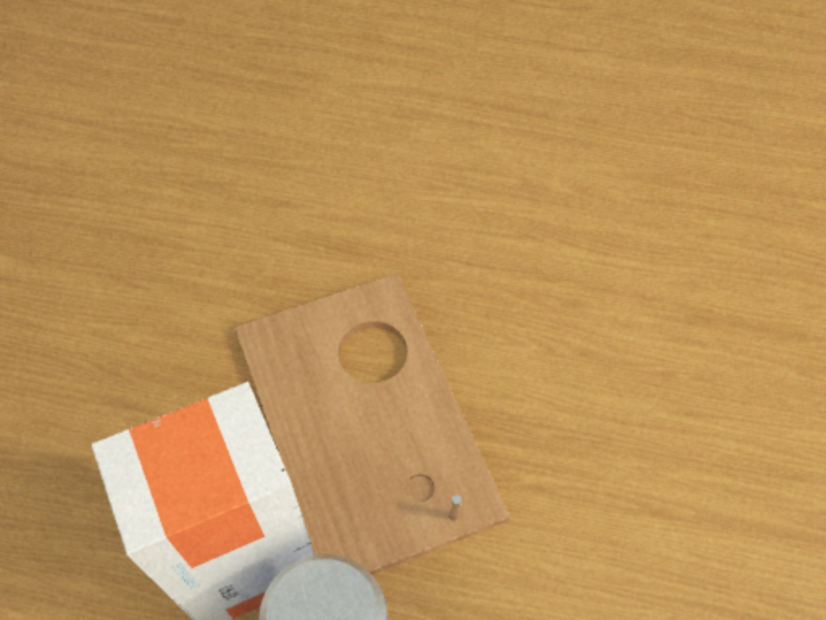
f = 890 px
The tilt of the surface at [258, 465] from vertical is 90°.
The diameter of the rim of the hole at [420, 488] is 2.0 centimetres.
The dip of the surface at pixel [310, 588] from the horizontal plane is 0°.
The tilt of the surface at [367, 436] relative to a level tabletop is 0°.
